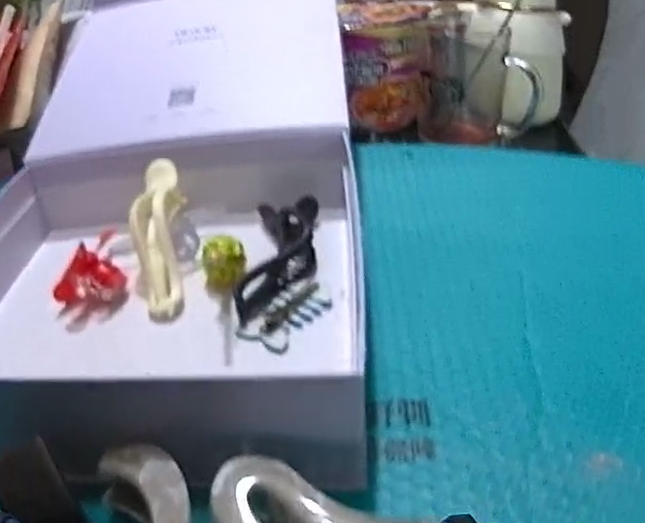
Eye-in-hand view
As far as I can tell, the surface at 275,483 is 17.6 centimetres from the camera.
The surface at 641,489 and the surface at 275,483 sit about 14.7 centimetres from each other.
Measured in 3D, the distance from the surface at 269,393 to the surface at 382,382 is 8.6 centimetres.
The surface at 335,289 has a depth from the camera of 31.7 centimetres.
As far as I can tell, the surface at 382,382 is 26.1 centimetres from the camera.
